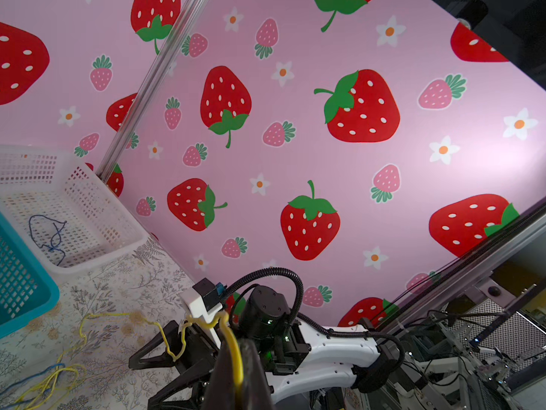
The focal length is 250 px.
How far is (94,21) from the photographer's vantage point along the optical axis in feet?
1.764

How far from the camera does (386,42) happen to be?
672 millimetres

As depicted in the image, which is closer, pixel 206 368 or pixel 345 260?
pixel 206 368

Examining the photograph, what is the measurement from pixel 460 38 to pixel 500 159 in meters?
0.277

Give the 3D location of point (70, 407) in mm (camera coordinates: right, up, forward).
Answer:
(-332, -311, 363)

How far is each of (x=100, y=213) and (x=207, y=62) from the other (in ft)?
1.715

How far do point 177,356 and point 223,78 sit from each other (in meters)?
0.695

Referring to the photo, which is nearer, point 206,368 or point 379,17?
point 206,368

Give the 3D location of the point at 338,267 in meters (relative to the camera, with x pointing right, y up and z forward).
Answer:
(0.188, -0.174, 0.778)

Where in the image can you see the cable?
(232, 337)

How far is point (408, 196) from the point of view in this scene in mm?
718

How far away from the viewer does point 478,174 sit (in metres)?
0.685

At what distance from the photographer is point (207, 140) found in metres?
0.792

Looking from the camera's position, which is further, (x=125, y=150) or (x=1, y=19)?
(x=125, y=150)

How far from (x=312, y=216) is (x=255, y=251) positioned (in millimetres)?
210

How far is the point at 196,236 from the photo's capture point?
0.848 metres

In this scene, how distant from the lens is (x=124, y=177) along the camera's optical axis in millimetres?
873

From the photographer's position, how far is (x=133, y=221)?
635 mm
